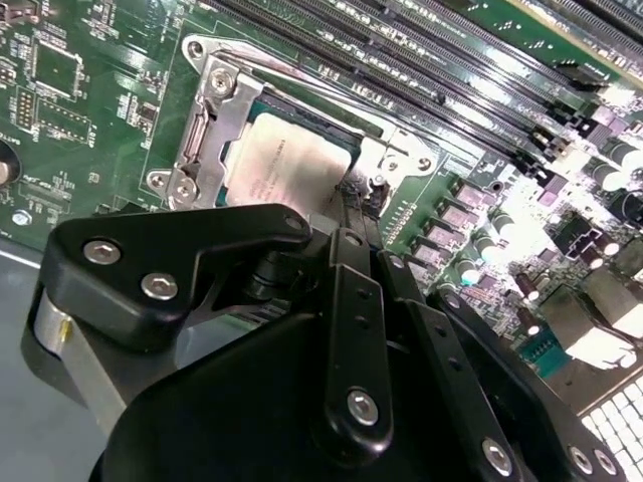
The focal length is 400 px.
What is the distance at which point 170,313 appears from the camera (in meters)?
0.068

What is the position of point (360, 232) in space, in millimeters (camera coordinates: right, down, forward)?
(13, -2, 134)

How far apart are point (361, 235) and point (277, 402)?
0.071m

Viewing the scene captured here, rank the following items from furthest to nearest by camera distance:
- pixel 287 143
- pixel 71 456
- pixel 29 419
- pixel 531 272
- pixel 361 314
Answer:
pixel 71 456
pixel 29 419
pixel 531 272
pixel 287 143
pixel 361 314

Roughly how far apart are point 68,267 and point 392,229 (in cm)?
13.0

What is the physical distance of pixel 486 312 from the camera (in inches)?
7.71

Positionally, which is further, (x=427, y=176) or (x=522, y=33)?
(x=427, y=176)

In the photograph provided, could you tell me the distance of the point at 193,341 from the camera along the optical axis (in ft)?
0.634

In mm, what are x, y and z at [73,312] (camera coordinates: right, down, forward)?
(-43, 13, 69)

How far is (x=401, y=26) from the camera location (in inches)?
5.12

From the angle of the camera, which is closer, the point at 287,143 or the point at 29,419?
the point at 287,143

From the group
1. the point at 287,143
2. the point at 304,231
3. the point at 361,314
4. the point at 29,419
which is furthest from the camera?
the point at 29,419

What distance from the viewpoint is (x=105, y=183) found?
168 mm

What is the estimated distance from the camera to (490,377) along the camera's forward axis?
9.9 cm

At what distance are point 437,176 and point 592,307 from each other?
0.297ft

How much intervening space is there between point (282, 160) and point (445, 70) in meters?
0.065

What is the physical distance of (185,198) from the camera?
0.164 meters

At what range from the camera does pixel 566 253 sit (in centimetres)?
16.4

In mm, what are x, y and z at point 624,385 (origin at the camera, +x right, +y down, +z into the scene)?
(128, 62, 166)

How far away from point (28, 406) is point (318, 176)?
0.214 meters

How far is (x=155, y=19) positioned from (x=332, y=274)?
10.9 centimetres

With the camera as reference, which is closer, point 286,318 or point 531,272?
point 286,318

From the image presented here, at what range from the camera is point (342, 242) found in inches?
4.55
